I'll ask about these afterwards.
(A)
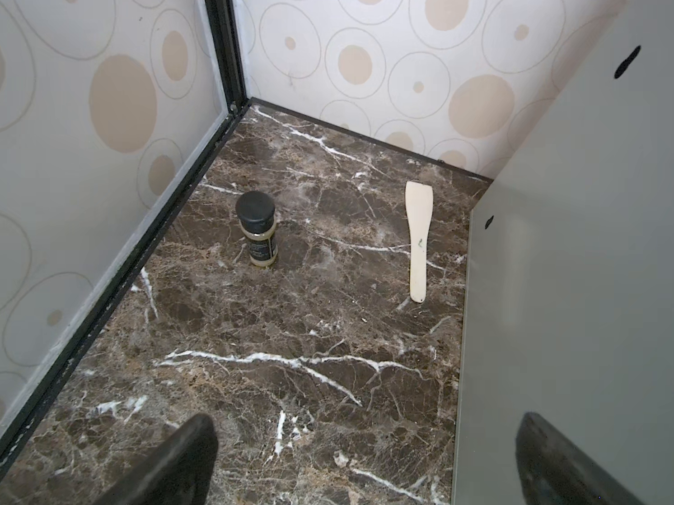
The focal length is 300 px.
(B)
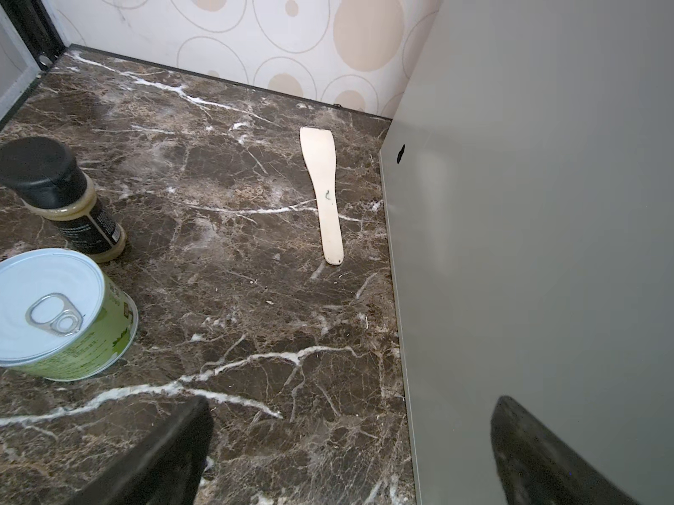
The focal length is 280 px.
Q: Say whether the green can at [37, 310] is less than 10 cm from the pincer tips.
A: no
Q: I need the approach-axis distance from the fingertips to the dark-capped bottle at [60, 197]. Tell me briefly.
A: 13.0 cm or so.
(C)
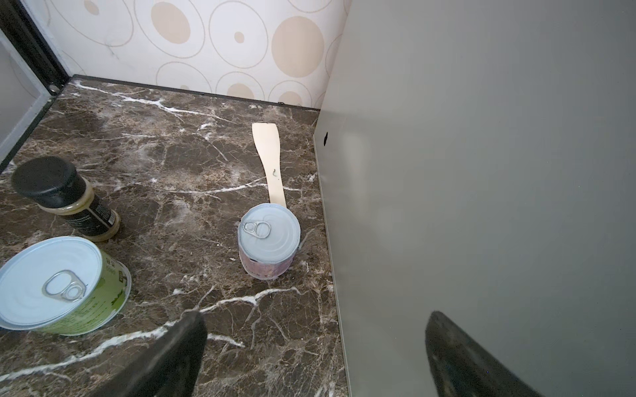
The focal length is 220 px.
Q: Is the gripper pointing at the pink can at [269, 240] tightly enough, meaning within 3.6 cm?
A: no
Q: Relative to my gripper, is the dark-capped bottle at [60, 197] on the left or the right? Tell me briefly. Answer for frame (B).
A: Confirmed: left.
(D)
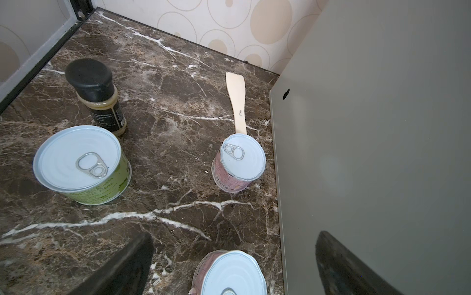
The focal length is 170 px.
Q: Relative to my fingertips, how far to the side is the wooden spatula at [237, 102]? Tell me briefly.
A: 1.4 cm right.
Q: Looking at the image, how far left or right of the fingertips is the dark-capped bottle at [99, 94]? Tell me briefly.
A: 15.0 cm left, more or less.
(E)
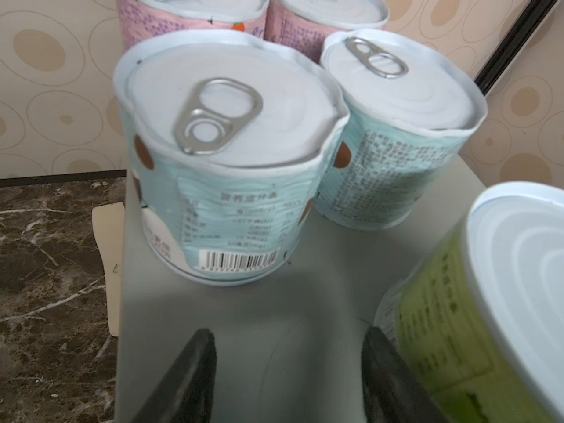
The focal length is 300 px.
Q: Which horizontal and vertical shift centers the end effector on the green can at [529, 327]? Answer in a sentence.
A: Shift 5.5 cm right and 3.1 cm up.
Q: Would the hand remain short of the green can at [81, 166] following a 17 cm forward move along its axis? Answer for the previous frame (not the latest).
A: no
